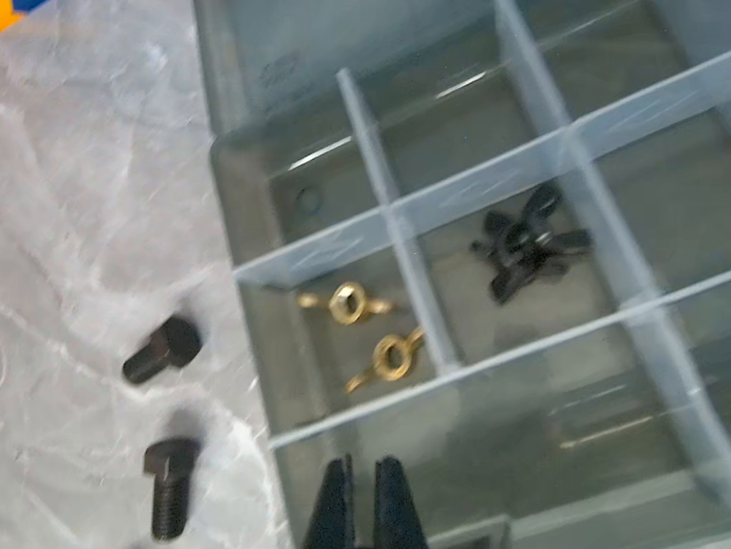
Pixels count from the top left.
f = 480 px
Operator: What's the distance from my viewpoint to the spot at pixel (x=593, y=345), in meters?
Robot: Roughly 0.213 meters.
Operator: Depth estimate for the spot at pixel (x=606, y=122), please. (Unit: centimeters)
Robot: I'd estimate 17.8 centimeters.
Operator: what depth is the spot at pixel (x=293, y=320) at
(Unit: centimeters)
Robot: 25.1 centimeters from the camera.
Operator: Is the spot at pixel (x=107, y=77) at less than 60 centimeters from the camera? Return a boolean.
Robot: True
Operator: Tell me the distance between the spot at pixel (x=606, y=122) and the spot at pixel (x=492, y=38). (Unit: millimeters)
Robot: Straight line: 70 millimeters.
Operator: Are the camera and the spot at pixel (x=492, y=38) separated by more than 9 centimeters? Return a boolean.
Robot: True
